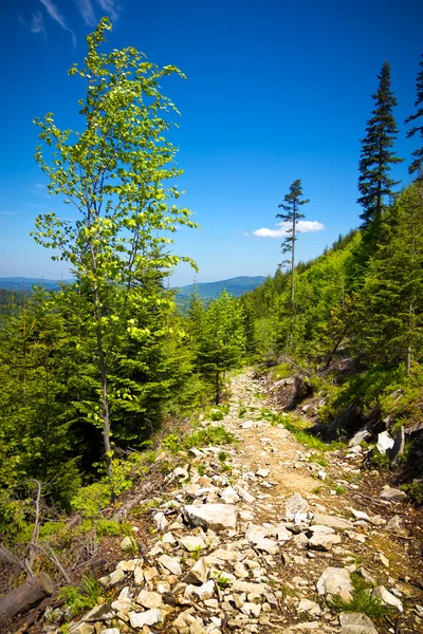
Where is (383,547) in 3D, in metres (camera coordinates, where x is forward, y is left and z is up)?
(4.86, -2.73, -3.67)

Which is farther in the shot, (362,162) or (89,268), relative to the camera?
(362,162)

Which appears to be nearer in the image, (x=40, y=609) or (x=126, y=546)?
(x=40, y=609)

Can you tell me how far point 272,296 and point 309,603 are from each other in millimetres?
73011

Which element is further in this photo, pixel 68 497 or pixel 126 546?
pixel 68 497

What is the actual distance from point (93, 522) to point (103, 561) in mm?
1295

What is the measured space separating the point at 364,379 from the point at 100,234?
11308 mm

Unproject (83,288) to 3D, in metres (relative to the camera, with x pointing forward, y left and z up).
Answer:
(6.43, 2.70, 0.59)

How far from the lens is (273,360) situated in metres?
34.3

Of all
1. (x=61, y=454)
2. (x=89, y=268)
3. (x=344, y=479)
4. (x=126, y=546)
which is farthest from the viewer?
(x=61, y=454)

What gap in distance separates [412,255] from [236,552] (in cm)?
1093

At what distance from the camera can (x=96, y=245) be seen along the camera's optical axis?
587 centimetres

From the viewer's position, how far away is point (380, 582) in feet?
13.2

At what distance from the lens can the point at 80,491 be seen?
8.59m

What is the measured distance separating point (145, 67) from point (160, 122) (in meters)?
1.02

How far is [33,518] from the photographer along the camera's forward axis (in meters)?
8.52

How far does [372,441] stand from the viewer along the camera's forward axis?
30.3 ft

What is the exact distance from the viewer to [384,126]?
27.0m

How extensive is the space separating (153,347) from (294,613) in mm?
9951

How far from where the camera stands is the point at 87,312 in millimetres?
6883

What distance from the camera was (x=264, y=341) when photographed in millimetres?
41969

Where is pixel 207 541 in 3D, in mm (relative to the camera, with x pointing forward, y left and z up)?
(4820, 58, -3536)

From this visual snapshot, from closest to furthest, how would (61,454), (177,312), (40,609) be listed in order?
(40,609), (61,454), (177,312)
